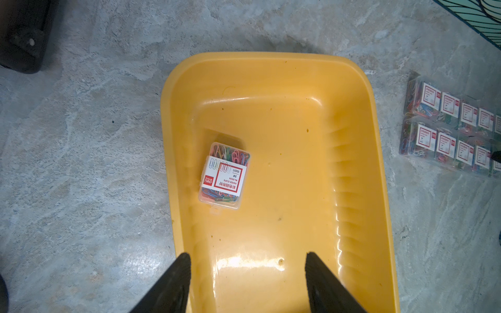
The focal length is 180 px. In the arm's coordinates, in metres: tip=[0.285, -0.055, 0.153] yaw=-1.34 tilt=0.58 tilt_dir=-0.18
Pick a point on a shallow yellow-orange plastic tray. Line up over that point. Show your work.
Shallow yellow-orange plastic tray: at (289, 107)
Spot straight below the gripper: (219, 206)
Gap right in the image: about 0.105 m
Gap up in the image: about 0.135 m
Image right, in the arm's axes = (cos(yaw), sin(yaw)) = (cos(-1.34), sin(-1.34)) = (0.229, -0.973)
Image up, in the arm's axes = (-sin(yaw), cos(yaw)) = (0.973, 0.229)
Move = gap right * image right + gap up * image up = 0.105 * (0.229, -0.973) + 0.135 * (0.973, 0.229) = (0.155, -0.071) m
Target = tip + move = (0.285, -0.055) + (0.155, -0.071) = (0.440, -0.126) m
Length of the move = sqrt(0.155^2 + (-0.071)^2) = 0.170 m
Already lined up (within 0.02 m)? 0.170 >= 0.02, so no
